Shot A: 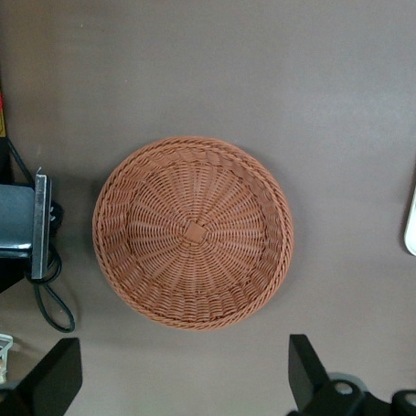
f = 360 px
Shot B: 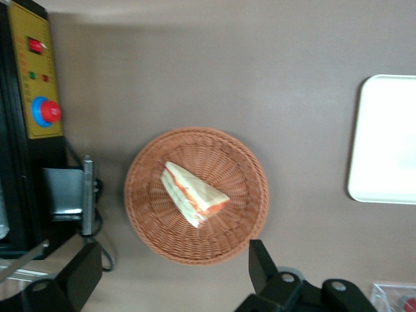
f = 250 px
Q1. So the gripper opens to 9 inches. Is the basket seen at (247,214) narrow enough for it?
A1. no

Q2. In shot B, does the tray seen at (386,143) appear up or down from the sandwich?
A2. up

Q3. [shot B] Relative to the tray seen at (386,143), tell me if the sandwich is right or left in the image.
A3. left

